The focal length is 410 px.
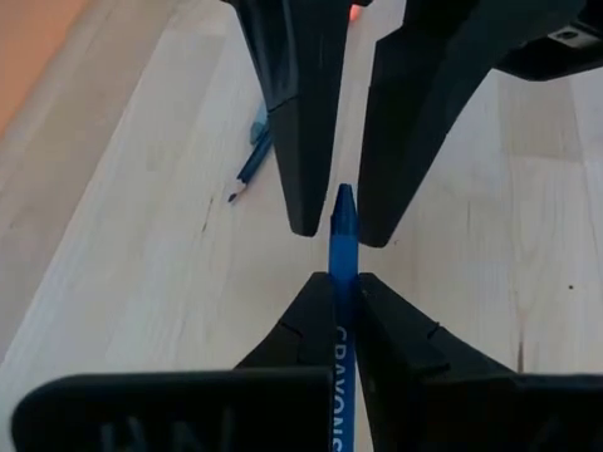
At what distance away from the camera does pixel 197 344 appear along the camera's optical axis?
19.3cm

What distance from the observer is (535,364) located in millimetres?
184

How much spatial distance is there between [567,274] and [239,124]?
202 millimetres

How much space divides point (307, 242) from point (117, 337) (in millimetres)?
104

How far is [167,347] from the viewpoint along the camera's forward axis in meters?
0.193

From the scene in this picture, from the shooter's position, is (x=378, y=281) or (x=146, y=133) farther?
(x=146, y=133)

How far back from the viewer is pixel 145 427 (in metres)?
0.036

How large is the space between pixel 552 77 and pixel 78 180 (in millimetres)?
243

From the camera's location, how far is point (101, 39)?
295 mm

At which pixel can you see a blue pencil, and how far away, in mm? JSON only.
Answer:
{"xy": [250, 163], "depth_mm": 236}

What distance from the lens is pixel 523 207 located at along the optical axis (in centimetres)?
22.2

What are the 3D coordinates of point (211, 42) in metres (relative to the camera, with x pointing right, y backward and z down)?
(-0.064, -0.290, -0.131)

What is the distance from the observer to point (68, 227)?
0.224 metres

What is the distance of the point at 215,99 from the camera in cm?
26.5

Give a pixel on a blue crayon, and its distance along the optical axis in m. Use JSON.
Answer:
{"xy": [343, 251], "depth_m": 0.109}

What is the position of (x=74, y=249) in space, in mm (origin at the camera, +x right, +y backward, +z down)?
(-121, -218, 12)

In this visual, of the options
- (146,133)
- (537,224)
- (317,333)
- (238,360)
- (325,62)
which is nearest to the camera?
(317,333)

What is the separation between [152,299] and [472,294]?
0.525 ft

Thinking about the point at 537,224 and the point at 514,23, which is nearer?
the point at 514,23

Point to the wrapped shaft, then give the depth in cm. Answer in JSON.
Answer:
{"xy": [343, 291], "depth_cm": 10.5}
